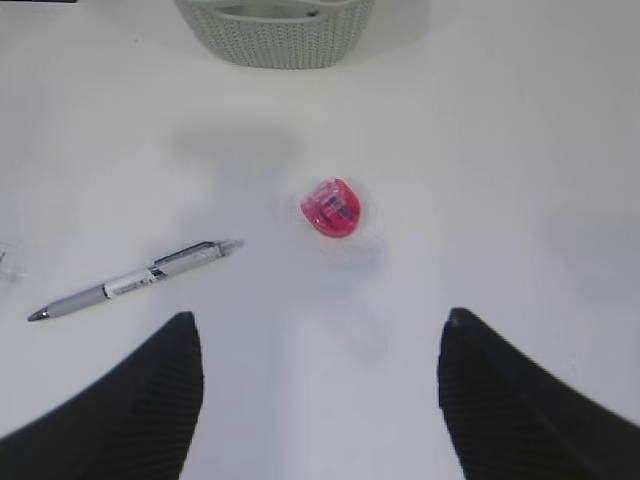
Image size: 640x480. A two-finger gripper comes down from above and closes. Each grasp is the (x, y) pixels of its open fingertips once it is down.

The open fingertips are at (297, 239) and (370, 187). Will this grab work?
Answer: Yes

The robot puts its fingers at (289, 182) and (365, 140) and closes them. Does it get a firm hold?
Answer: No

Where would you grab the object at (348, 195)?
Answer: [[286, 208], [373, 213]]

